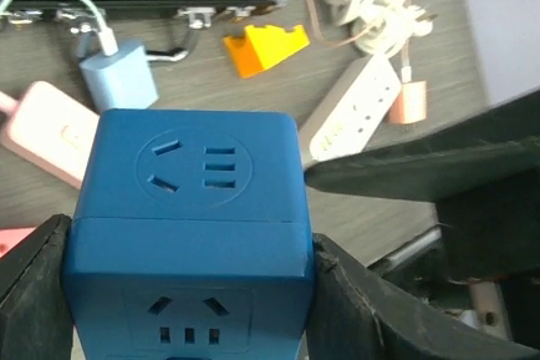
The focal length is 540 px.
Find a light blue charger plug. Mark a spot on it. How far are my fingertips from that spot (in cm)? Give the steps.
Where the fingertips would meet: at (196, 238), depth ≈ 14.9 cm
Light blue charger plug: at (117, 76), depth ≈ 35.3 cm
Ahead = object depth - fingertip depth = 35.3 - 14.9 = 20.4 cm
Right of the fingertips ≈ -5.6 cm
Down from the fingertips ≈ -8.1 cm
Total distance = √(ahead² + right² + down²) = √(20.4² + (-5.6)² + (-8.1)²) = 22.7 cm
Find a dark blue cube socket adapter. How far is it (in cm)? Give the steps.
Pixel: (187, 279)
Opposite edges: (68, 245), (312, 250)
Size in pixels = √((312 - 68)² + (250 - 245)²) = 244 px
Physical size ≈ 5.6 cm
Depth = focal length · physical size / size in pixels = 540 · 5.6 / 244 = 12.4 cm
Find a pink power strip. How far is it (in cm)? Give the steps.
Pixel: (51, 126)
Opposite edges: (37, 164), (74, 99)
Size in pixels = √((74 - 37)² + (164 - 99)²) = 75 px
Physical size ≈ 4.7 cm
Depth = focal length · physical size / size in pixels = 540 · 4.7 / 75 = 33.8 cm
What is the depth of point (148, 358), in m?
0.141
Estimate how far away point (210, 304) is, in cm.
12.6
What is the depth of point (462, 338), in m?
0.073
